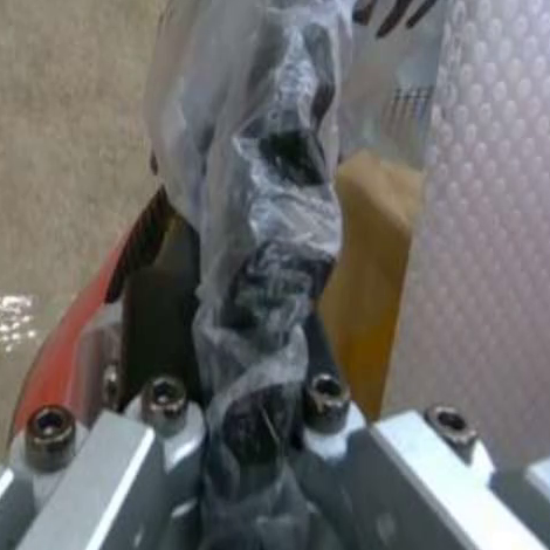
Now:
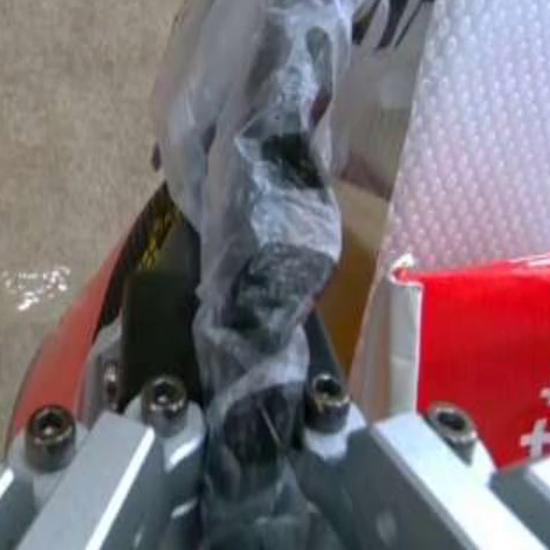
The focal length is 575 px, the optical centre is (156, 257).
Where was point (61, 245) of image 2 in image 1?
[19, 277]
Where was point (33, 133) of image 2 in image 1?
out of view
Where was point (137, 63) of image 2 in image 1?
[94, 95]
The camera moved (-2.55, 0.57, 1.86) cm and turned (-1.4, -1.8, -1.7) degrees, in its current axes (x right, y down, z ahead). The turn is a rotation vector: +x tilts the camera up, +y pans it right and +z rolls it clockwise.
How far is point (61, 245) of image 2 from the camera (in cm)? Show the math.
In image 1: (19, 277)
Lens distortion: small
Corrected for the turn = (19, 277) rotated by (1.4, 1.8, 1.7) degrees = (38, 259)
Shift in x = 38 - 61 = -23 px
Pixels from centre = 38 - 156 = -118 px
Depth = (focal length * move right - pixels from centre * move ahead) / shift = (575 * (-2.55) - (-118) * 1.86) / (-23) = (-1466.25 - (-219.48)) / (-23) = -1246.77 / (-23) = 54.2 cm
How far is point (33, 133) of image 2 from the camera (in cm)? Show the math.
In image 1: out of view, so can't triangulate
Depth ≈ 58.0 cm
